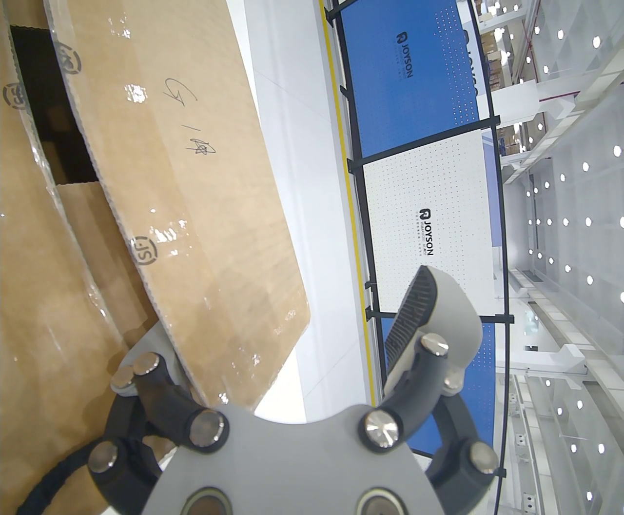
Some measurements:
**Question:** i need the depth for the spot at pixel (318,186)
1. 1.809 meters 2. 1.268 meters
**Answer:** 1

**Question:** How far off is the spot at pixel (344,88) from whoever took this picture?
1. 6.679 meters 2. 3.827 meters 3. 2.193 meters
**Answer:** 3

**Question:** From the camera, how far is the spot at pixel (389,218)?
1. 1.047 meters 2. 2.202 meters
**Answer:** 2

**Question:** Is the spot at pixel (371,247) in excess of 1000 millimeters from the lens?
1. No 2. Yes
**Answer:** 2

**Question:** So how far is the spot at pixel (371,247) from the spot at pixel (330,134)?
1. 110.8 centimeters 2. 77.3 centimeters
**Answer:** 1

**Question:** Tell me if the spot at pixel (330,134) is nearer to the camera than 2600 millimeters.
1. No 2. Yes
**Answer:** 2

